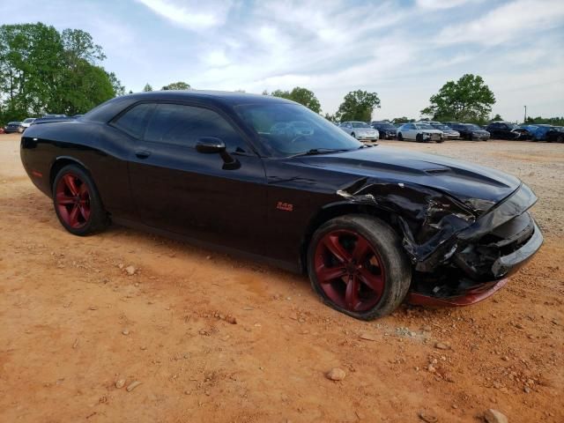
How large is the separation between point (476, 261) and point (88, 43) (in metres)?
75.0

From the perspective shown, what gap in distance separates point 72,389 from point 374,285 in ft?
5.94

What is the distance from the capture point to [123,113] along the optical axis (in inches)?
157

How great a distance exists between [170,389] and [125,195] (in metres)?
2.26

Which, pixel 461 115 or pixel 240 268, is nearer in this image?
pixel 240 268

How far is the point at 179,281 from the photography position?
10.9 feet

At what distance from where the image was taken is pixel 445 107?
245 feet

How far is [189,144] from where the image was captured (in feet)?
11.3

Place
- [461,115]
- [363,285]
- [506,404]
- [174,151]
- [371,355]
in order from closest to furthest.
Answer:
1. [506,404]
2. [371,355]
3. [363,285]
4. [174,151]
5. [461,115]

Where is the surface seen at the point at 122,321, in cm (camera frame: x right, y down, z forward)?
(-105, 72, 270)

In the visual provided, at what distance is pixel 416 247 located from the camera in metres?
2.49

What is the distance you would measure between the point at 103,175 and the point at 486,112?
7913cm

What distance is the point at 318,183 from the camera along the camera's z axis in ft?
9.27

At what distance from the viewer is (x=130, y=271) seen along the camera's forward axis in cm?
345

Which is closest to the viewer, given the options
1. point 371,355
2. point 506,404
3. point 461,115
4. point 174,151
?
point 506,404

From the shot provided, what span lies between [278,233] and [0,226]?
3.54 metres

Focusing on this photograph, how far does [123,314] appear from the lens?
2.79 metres

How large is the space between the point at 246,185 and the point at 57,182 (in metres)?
2.51

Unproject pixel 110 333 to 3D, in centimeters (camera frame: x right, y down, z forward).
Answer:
(-106, 76, 255)

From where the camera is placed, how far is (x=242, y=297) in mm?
3074

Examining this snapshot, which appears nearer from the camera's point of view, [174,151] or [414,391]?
[414,391]

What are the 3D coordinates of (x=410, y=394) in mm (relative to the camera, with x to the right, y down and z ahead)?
(648, 925, 2080)
